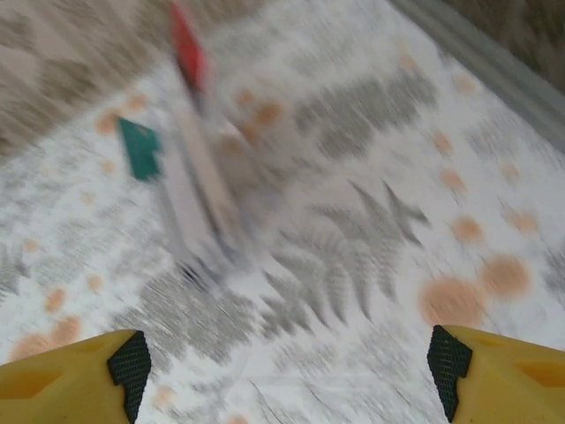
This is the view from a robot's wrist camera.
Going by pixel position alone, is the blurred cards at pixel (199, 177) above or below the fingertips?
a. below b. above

b

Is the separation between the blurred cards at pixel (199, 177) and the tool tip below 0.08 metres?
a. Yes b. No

b

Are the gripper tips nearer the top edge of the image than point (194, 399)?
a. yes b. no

a

